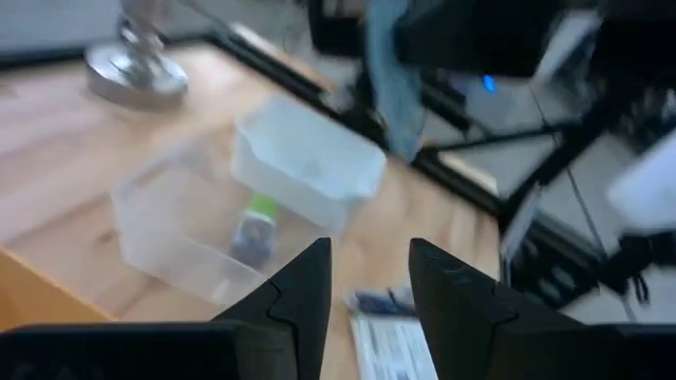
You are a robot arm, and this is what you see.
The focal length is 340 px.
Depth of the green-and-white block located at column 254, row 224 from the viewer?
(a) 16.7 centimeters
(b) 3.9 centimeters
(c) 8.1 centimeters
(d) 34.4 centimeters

d

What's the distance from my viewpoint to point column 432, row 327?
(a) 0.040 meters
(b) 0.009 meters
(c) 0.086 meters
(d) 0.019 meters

c

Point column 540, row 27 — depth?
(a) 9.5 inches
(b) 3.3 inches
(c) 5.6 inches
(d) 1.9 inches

c

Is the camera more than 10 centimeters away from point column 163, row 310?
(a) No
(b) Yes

b

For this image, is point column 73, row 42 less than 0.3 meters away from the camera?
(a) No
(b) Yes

a

